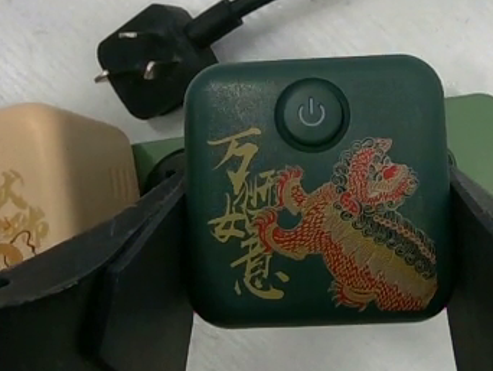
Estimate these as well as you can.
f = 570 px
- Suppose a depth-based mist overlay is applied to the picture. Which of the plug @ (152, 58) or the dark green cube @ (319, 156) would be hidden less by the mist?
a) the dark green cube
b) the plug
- a) the dark green cube
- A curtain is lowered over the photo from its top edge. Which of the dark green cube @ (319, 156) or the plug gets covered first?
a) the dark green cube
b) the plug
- b) the plug
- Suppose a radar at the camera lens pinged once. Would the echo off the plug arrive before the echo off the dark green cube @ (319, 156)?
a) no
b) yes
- a) no
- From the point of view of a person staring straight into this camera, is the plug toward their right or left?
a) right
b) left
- a) right
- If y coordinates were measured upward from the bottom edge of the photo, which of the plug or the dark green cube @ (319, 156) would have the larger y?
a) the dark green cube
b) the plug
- b) the plug
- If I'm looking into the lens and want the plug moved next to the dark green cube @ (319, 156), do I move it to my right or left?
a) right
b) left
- b) left
